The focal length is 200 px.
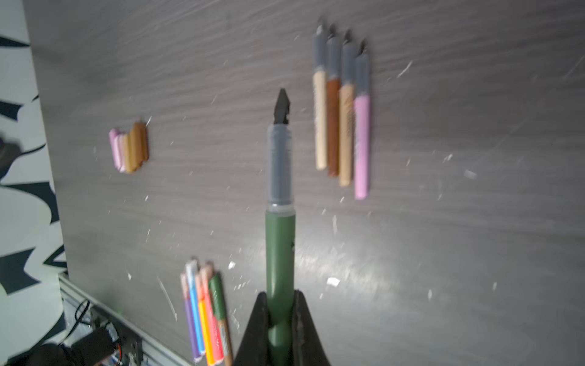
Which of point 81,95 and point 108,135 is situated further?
point 81,95

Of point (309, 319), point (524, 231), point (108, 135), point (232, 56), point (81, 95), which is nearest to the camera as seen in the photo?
point (309, 319)

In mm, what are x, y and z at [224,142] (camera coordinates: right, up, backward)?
(-75, 50, -261)

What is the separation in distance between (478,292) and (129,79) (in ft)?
1.669

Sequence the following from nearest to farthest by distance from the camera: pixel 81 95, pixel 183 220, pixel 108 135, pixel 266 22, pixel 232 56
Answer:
pixel 266 22
pixel 232 56
pixel 183 220
pixel 108 135
pixel 81 95

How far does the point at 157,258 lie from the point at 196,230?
0.125 meters

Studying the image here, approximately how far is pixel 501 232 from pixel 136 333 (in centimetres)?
59.8

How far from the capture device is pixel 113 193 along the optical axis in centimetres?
41.3

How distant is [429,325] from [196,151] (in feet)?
1.033

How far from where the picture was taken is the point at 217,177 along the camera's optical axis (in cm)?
27.5

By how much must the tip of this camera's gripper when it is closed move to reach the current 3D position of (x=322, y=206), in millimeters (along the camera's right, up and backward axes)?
(40, 30, -115)

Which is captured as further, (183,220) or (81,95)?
(81,95)

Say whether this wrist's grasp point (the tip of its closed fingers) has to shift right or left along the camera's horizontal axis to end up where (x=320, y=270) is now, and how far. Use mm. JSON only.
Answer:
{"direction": "right", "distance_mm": 39}

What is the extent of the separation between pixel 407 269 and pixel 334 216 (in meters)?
0.075

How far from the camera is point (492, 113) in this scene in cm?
14.4

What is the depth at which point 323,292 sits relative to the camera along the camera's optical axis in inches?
8.70

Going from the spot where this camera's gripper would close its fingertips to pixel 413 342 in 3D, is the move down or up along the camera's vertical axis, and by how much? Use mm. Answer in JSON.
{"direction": "down", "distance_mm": 83}

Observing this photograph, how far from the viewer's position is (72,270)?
576mm

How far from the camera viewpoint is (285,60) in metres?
0.211

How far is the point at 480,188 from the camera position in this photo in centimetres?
15.2

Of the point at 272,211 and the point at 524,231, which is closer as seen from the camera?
the point at 272,211

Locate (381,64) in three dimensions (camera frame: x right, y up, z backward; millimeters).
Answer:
(82, 94, -171)

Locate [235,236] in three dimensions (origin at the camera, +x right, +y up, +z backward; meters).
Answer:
(-0.063, -0.064, -0.271)

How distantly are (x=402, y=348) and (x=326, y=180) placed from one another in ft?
0.531

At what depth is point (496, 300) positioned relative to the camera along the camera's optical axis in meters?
0.155

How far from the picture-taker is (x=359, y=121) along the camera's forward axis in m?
0.174

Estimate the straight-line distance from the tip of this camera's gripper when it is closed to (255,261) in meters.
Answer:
0.174
